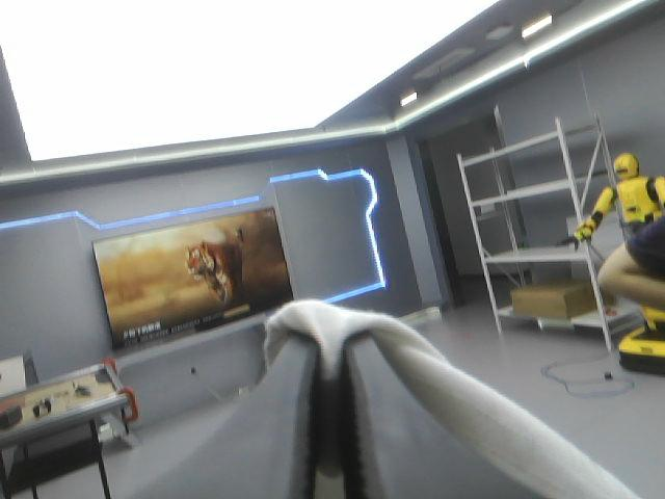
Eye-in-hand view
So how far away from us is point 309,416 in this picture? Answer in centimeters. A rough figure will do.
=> 8 centimeters.
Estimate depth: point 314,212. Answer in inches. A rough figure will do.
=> 176 inches.
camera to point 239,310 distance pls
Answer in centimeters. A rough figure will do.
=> 397 centimeters.
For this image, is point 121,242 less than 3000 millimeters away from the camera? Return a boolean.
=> False
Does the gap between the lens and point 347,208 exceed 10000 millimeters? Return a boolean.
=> False
